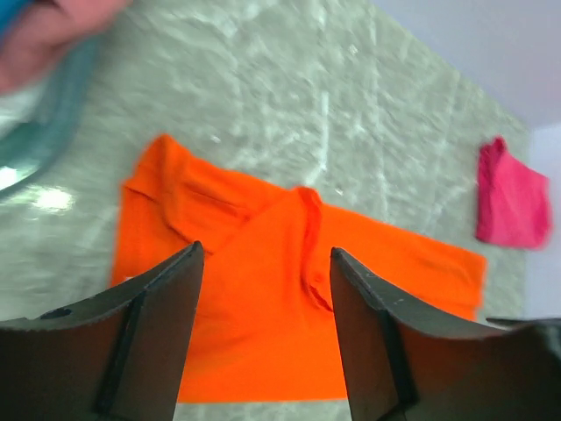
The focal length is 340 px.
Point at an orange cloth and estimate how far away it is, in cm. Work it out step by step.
Pixel: (264, 346)
Endpoints: (243, 400), (319, 197)
Apparent size = sqrt((319 - 243)^2 + (400 - 197)^2) = 217 px
True size ≈ 22.3 cm
Distance = focal length * true size / apparent size = 340 * 22.3 / 217 = 34.9 cm
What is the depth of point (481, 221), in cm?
63.8
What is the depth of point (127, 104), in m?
0.298
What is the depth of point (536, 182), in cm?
74.6
